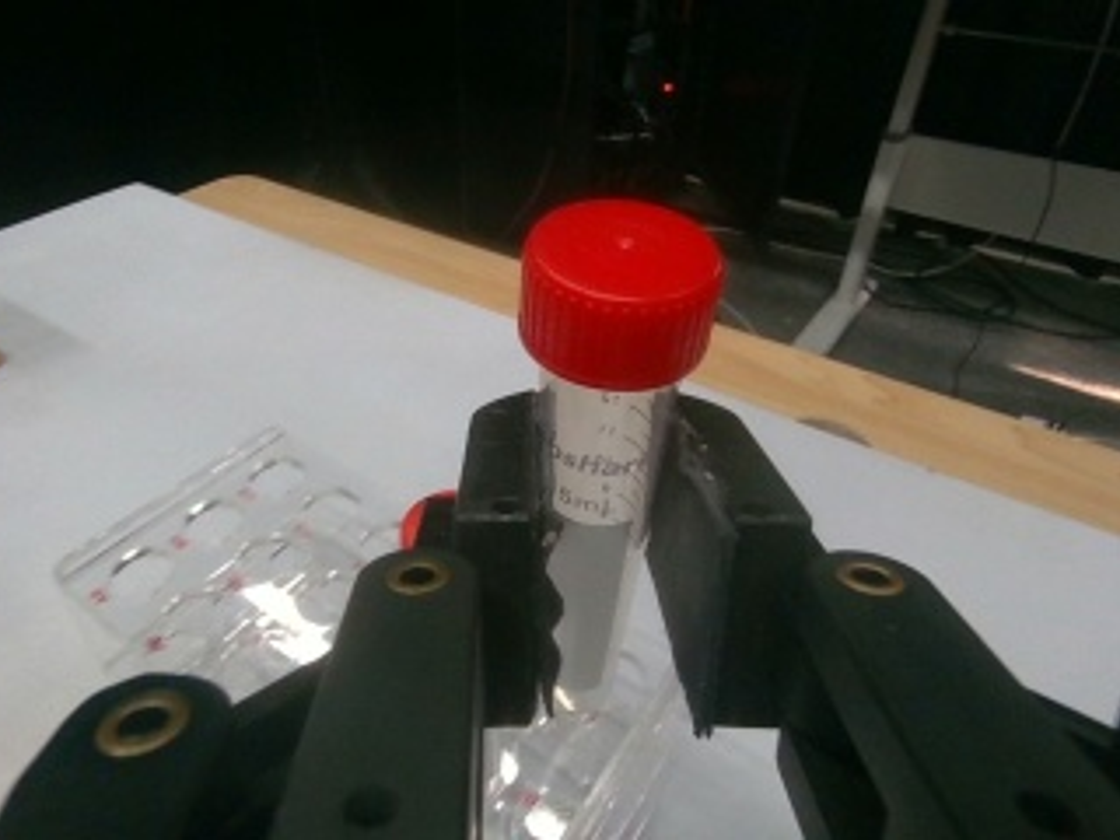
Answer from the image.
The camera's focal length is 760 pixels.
1. how wide the red cap @ 621,295 is?
1.6 centimetres
